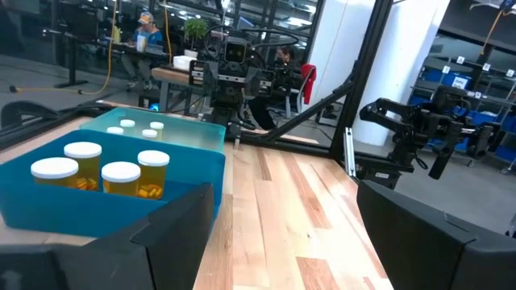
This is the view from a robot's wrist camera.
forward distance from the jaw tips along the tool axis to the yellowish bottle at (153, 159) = 26.5 cm.
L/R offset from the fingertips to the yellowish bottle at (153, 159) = 17.2 cm to the left.
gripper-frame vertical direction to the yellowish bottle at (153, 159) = Down.
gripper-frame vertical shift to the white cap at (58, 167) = 7.5 cm down.
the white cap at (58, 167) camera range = 31.4 cm.
